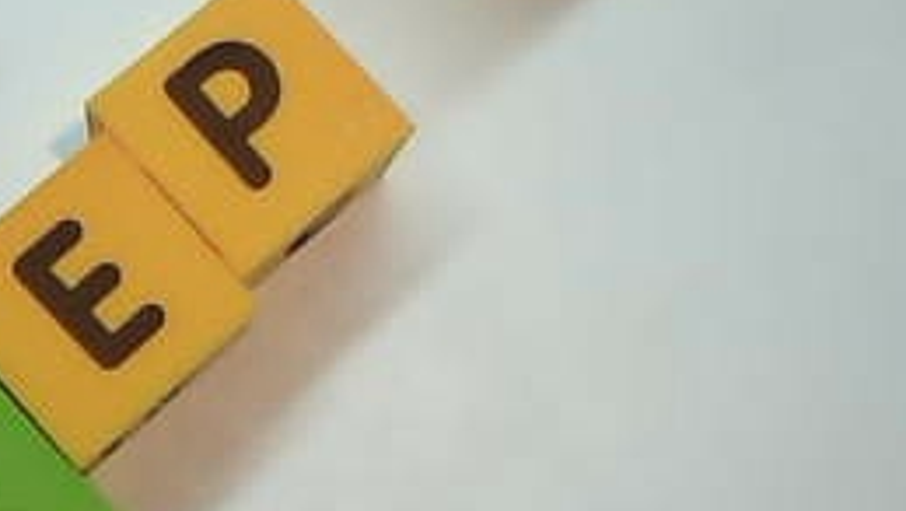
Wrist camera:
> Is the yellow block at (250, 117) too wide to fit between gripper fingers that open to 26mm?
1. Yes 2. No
1. Yes
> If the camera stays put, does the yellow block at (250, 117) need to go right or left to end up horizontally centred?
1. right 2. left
1. right
